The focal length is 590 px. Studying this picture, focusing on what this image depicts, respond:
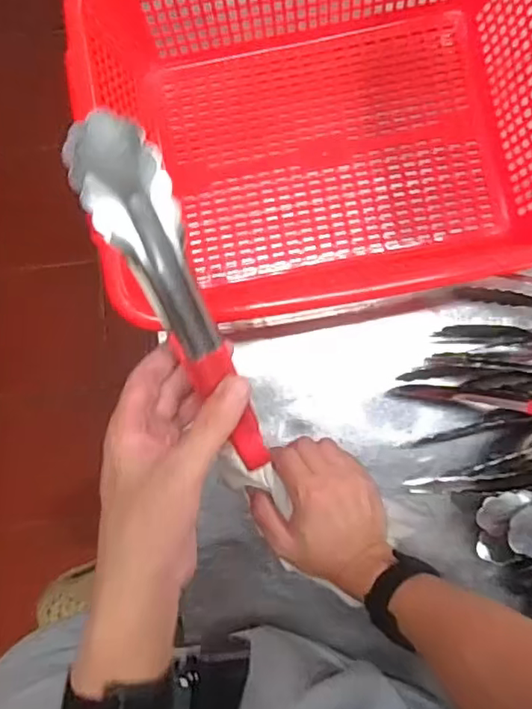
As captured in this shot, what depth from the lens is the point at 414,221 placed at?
23.52 inches

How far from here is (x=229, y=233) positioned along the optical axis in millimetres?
604

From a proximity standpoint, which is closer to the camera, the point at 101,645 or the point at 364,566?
the point at 101,645

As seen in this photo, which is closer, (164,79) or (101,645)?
(101,645)

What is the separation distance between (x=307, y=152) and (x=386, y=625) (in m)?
0.45

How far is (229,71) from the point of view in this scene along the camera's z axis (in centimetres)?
61.2

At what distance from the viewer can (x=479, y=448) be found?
0.58m

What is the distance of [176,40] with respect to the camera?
0.58 meters

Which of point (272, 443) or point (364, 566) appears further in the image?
point (272, 443)

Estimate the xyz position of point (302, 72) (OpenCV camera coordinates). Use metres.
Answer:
(0.039, -0.297, 0.601)

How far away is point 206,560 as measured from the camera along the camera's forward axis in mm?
591

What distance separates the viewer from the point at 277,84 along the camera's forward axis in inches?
23.83

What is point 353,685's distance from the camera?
49.1 centimetres

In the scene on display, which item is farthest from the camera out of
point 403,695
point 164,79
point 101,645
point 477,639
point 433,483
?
point 164,79

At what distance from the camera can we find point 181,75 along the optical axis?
2.038ft

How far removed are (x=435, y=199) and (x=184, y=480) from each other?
0.42 meters

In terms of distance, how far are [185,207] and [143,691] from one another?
1.421 feet

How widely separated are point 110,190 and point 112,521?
0.18 meters

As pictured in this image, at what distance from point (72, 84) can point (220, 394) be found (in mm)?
337

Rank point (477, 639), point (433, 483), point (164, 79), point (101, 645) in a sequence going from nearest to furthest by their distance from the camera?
point (101, 645) < point (477, 639) < point (433, 483) < point (164, 79)

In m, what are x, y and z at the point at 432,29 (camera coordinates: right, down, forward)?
(0.172, -0.337, 0.591)

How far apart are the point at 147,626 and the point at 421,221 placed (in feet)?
1.49

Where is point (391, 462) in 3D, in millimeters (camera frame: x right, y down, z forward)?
(128, 107, 601)
